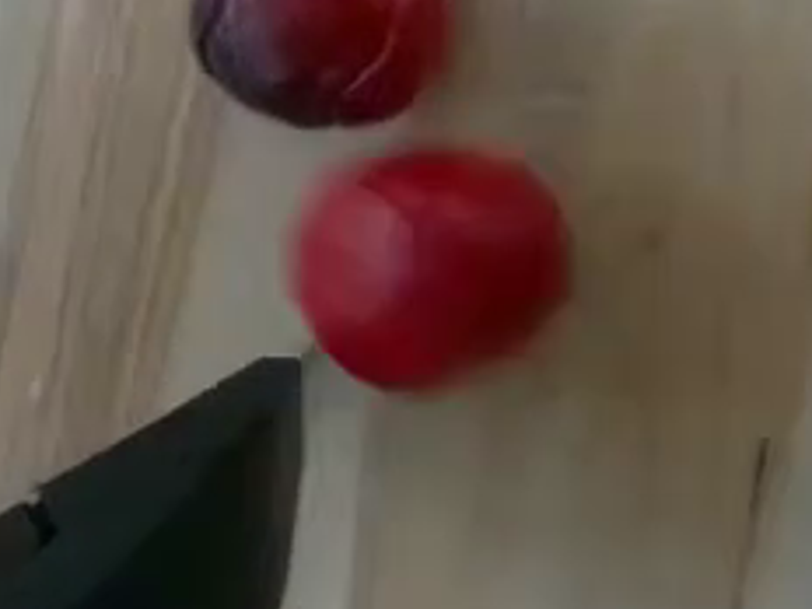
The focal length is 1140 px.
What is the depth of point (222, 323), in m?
0.118
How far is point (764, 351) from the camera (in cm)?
11.4
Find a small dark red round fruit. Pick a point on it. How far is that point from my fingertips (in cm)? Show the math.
Where the fingertips would meet: pixel (583, 410), depth ≈ 11.0 cm
Small dark red round fruit: pixel (435, 236), depth ≈ 9.1 cm
Ahead = object depth - fingertip depth = 9.1 - 11.0 = -1.9 cm
Right of the fingertips ≈ -1.4 cm
Down from the fingertips ≈ -1.7 cm
Distance = √(ahead² + right² + down²) = √((-1.9)² + (-1.4)² + (-1.7)²) = 2.9 cm
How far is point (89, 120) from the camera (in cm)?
11.7
